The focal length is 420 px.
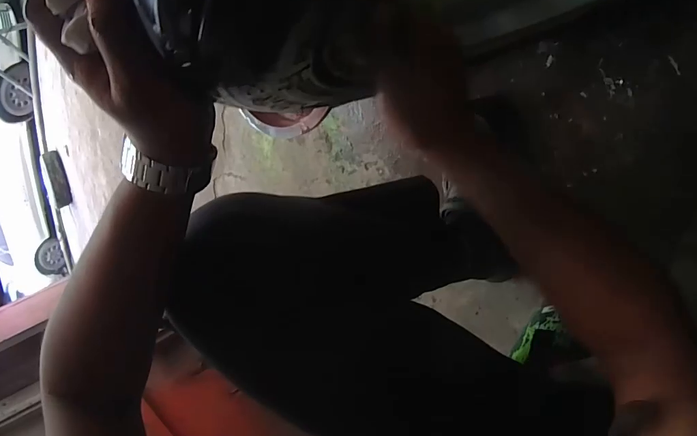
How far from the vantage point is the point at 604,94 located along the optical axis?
1.575ft

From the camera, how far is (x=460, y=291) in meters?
0.781

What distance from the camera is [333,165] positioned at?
2.849 feet

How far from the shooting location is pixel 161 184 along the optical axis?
224mm

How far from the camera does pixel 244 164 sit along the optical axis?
1084 mm

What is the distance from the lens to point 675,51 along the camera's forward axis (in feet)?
1.273

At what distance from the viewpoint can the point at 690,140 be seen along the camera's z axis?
414mm

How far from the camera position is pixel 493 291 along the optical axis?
737mm
